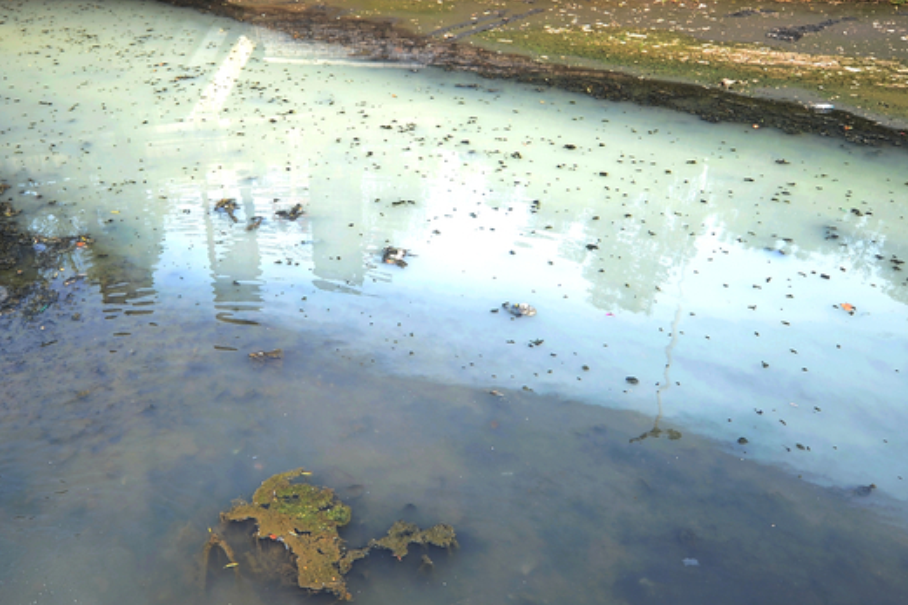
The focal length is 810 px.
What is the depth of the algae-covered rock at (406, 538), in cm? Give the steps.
Edges: (369, 547), (452, 526)
Actual size ~ 35.6 cm
Size in the image = sqrt((452 - 369)**2 + (547 - 526)**2) = 86 px
Depth = focal length * actual size / size in the image = 810 * 35.6 / 86 = 335.3 cm
